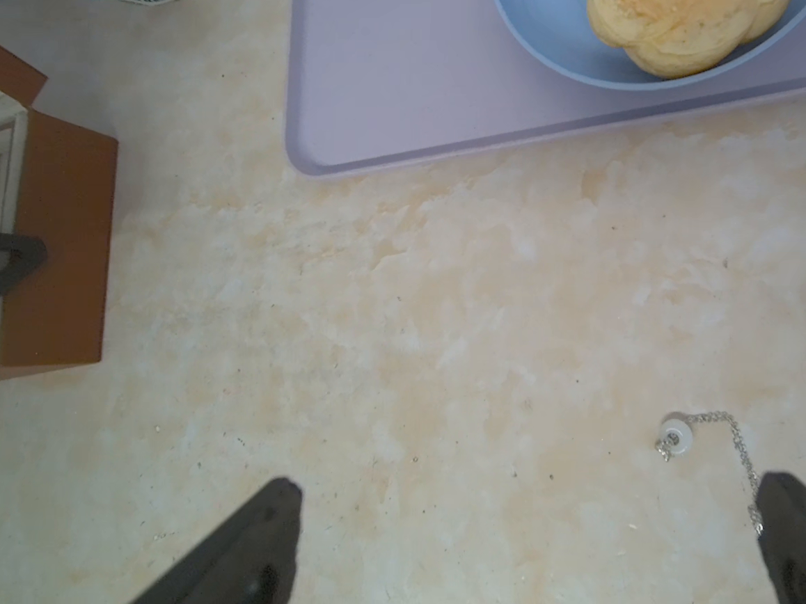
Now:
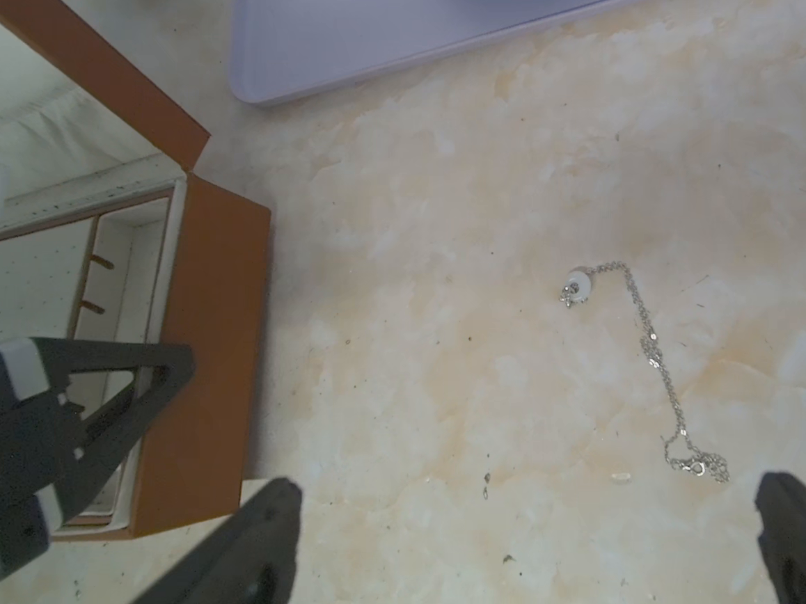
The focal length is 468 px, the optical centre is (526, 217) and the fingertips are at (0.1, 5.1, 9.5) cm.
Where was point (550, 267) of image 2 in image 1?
[644, 407]
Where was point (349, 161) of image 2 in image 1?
[415, 251]
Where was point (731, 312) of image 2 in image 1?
out of view
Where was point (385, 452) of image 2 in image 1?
[456, 590]
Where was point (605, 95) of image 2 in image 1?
[712, 211]
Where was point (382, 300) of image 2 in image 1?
[453, 417]
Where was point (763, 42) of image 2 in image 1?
out of view
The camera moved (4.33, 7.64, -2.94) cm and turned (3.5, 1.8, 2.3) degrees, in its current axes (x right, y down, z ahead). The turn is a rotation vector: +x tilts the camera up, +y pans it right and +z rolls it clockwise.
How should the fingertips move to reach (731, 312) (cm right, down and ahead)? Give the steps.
Match in image 1: out of view, so can't triangulate
Depth ≈ 23.5 cm
Right of the camera ≈ 10.3 cm
Down from the camera ≈ 4.4 cm
Offset = (right, down, depth) - fingertips = (10.3, 4.4, 23.5) - (0.1, 5.1, 9.5) = (10.2, -0.7, 14.0) cm
Would the fingertips close on that exact spot? no
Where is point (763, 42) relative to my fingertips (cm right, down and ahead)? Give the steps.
Match in image 1: out of view, so can't triangulate
Depth ≈ 26.4 cm
Right of the camera ≈ 13.5 cm
Down from the camera ≈ -9.2 cm
Offset = (right, down, depth) - fingertips = (13.5, -9.2, 26.4) - (0.1, 5.1, 9.5) = (13.4, -14.3, 16.9) cm
Would the fingertips close on that exact spot? no
